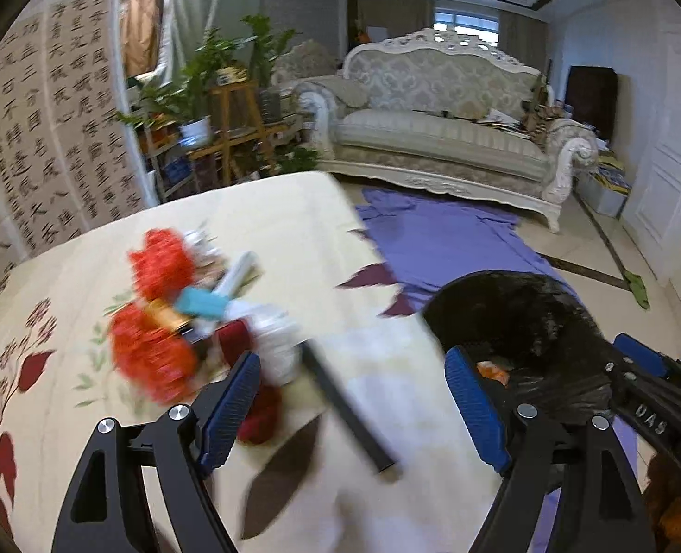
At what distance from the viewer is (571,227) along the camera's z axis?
4.813 ft

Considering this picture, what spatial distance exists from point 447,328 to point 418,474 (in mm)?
234

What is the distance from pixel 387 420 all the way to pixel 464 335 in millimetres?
257

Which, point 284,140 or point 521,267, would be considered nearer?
point 521,267

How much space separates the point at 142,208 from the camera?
1.010 m

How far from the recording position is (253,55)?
1048 millimetres

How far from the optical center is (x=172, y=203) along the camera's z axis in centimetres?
38.6

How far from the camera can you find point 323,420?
151mm

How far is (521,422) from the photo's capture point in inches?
2.43

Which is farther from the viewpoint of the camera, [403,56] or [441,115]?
[403,56]

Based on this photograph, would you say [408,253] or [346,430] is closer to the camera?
[346,430]

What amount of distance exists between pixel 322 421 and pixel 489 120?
196.4 cm

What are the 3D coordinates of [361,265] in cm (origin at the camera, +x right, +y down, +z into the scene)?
(1.8, -1.0, 24.9)

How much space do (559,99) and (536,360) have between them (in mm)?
4747

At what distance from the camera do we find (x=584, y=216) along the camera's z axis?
5.265 ft

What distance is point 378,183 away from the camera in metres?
1.782

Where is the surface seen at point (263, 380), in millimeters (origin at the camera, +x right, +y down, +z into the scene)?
(-43, 57, 146)
